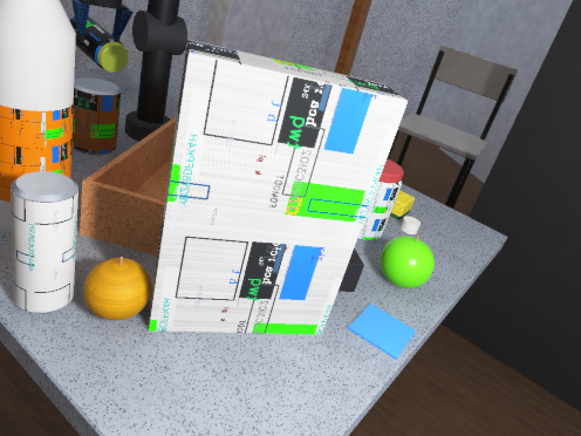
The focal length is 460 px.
Prompt: Is the jar located at x=102, y=47 less than 0.7 m out from the lens? (Y/N)
Response: N

Prompt: Camera-wise, the tile located at x=382, y=331 or the can located at x=43, y=240, which is closer?
Response: can

Prompt: Given 1 m, is the spot at x=247, y=325 nearer the camera than that? (Y/N)
Response: Y

Prompt: Would the bottle located at x=25, y=79 be more than 0.8 m from the camera in this shot? (Y/N)
Response: N

Prompt: What distance separates the spot at x=104, y=82 from the camera in meters? Number only.
Response: 0.779

